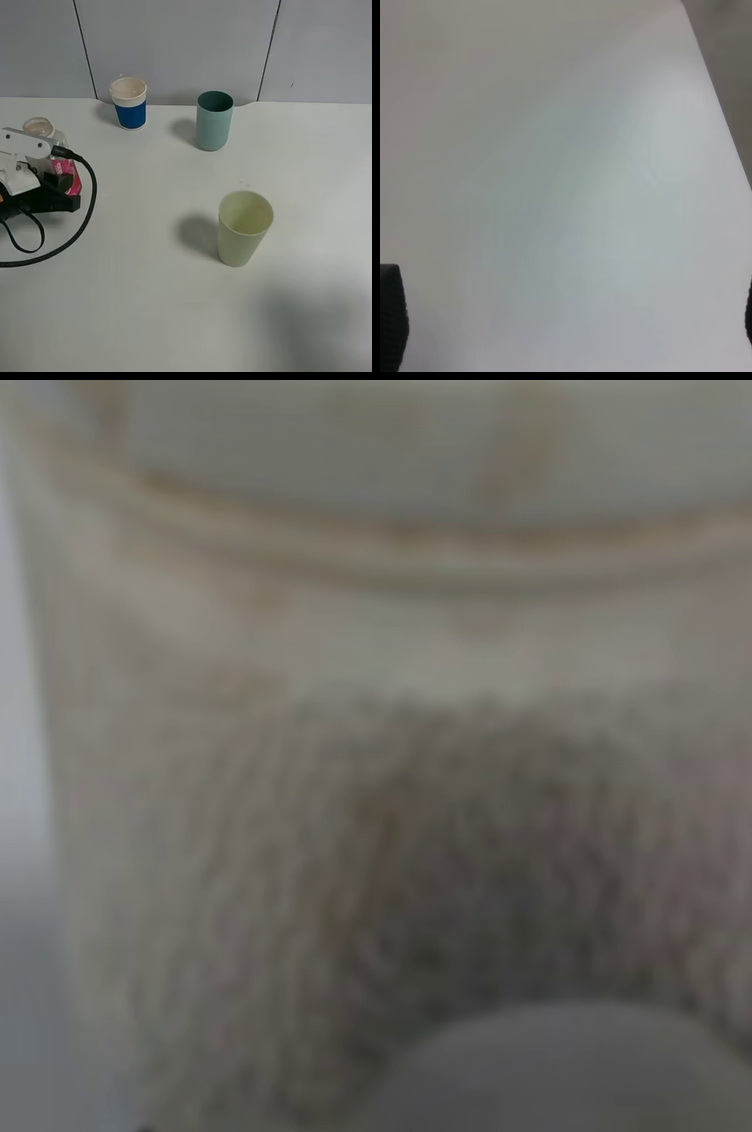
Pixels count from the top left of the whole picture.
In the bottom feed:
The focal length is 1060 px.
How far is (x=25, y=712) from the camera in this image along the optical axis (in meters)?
0.162

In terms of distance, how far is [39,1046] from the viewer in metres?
0.128

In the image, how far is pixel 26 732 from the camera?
0.160 metres

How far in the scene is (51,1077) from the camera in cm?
12.5

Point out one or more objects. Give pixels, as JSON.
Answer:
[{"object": "bottle", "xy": [471, 803]}]
